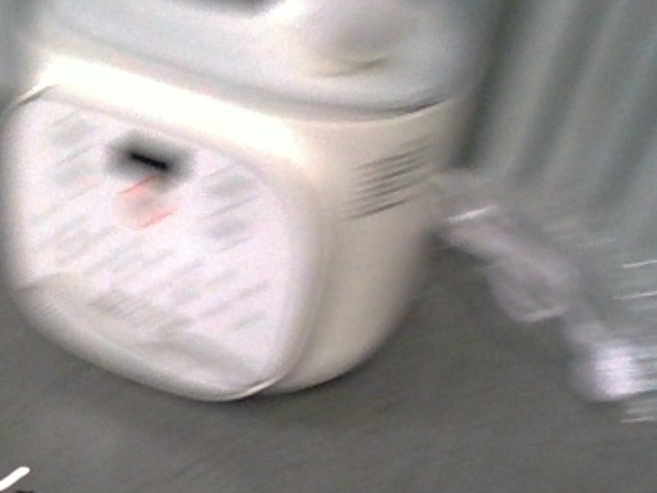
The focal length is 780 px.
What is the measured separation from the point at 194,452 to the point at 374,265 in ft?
0.451

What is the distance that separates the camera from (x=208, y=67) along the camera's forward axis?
32.4cm

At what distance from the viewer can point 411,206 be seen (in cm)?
37.6

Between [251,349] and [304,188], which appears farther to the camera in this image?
[251,349]

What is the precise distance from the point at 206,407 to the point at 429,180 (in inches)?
6.93

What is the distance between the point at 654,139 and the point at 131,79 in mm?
389

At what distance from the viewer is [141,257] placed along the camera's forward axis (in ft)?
1.136

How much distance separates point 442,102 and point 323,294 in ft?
0.334

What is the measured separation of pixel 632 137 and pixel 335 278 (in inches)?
11.81

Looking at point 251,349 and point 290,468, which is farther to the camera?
point 290,468

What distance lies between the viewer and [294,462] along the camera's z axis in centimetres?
40.8

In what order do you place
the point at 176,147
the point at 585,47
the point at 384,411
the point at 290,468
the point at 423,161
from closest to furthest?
1. the point at 176,147
2. the point at 423,161
3. the point at 290,468
4. the point at 384,411
5. the point at 585,47

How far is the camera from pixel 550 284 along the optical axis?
586 millimetres

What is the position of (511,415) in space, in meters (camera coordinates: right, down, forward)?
(0.111, 0.103, 0.472)

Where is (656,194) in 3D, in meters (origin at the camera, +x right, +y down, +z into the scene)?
(0.231, -0.035, 0.574)

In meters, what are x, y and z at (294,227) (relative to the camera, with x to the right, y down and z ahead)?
(-0.015, -0.007, 0.336)

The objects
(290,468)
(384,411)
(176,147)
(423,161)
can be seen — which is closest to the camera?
(176,147)

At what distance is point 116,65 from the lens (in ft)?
1.071

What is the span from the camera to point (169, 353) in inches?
14.78

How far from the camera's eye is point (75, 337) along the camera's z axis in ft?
1.287

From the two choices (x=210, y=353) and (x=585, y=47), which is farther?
(x=585, y=47)

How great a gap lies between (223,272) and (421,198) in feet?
0.337

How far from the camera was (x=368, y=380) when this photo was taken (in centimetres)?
48.1
